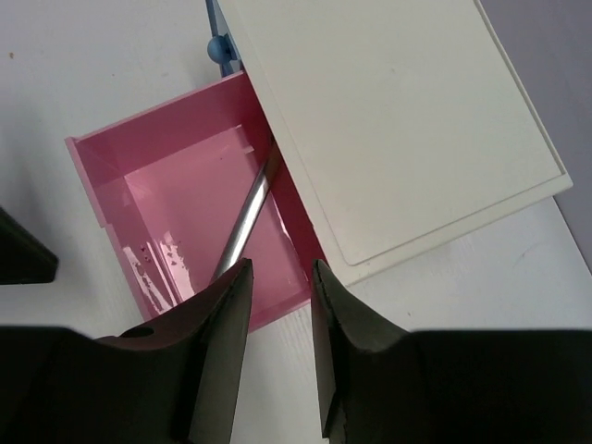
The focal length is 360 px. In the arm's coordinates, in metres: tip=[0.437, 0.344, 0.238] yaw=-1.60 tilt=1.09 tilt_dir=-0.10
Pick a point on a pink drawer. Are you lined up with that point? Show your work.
Pink drawer: pixel (167, 173)
Going straight down, the gripper lands at: (264, 282)
Offset right in the picture ≈ -0.078 m
Offset up in the picture ≈ 0.084 m
Picture right, in the arm's axes = (cos(yaw), sin(yaw)) = (cos(-1.60), sin(-1.60)) = (-0.029, -1.000)
Picture up, in the arm's axes = (-sin(yaw), cos(yaw)) = (1.000, -0.029)
Move = offset right * picture right + offset up * picture up = -0.078 * (-0.029, -1.000) + 0.084 * (1.000, -0.029) = (0.086, 0.076) m
Goal = tip + move = (0.437, 0.344) + (0.086, 0.076) = (0.523, 0.420) m
Distance to move = sqrt(0.086^2 + 0.076^2) = 0.115 m
Lined up (within 0.02 m)? 0.115 >= 0.02, so no
